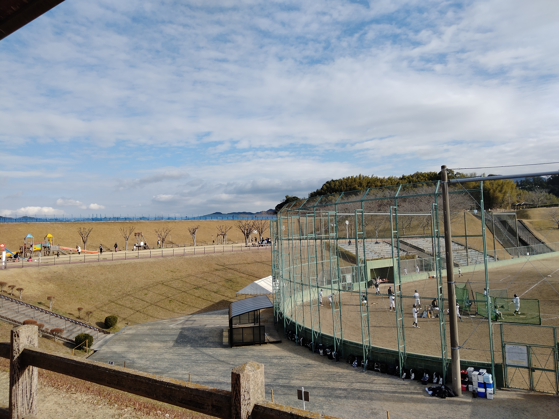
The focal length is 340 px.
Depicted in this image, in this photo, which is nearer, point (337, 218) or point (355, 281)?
point (355, 281)

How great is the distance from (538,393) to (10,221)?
72.3m

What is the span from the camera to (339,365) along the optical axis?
1755cm

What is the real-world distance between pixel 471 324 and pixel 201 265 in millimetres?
27887

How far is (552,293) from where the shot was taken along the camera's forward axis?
24.8 metres

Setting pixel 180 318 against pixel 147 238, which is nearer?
pixel 180 318

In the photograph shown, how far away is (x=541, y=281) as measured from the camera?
27938mm

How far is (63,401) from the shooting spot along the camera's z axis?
15.3 ft

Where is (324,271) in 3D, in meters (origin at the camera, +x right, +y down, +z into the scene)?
(5.02, 6.87, 37.94)

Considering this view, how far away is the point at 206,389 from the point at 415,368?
15680mm

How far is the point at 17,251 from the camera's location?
47281 millimetres

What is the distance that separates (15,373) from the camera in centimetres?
315

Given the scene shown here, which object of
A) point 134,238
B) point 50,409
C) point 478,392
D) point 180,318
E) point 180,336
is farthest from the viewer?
point 134,238

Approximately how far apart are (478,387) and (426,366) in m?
2.25

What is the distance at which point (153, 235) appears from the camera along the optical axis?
212 ft

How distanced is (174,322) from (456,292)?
2146 cm

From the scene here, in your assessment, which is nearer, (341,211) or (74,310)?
(74,310)

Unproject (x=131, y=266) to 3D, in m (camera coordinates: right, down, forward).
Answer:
(-15.44, 6.00, 35.78)

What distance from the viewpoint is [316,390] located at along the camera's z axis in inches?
573

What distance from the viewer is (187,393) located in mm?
2619

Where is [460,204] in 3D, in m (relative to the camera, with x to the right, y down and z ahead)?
(9.84, -0.28, 18.64)

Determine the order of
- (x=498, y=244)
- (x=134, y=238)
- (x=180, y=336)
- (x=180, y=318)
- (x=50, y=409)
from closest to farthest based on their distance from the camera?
(x=50, y=409)
(x=180, y=336)
(x=180, y=318)
(x=498, y=244)
(x=134, y=238)

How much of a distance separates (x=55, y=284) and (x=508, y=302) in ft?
114
